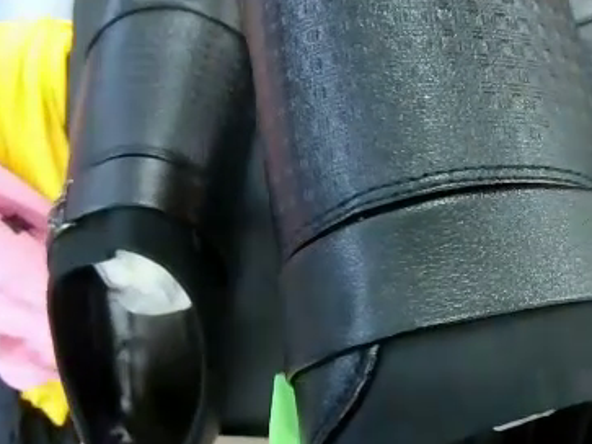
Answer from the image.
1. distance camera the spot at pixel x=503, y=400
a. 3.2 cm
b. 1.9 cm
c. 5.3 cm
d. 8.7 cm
d
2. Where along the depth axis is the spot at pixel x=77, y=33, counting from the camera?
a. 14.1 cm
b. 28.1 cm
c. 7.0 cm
b
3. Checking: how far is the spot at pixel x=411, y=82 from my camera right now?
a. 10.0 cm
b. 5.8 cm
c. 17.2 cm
a
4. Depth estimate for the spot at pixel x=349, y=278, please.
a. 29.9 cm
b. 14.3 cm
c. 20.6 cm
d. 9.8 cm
d
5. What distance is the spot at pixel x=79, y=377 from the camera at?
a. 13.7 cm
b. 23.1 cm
b
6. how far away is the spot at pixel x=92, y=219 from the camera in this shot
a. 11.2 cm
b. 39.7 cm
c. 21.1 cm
c
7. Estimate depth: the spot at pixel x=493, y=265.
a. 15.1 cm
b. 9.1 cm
b
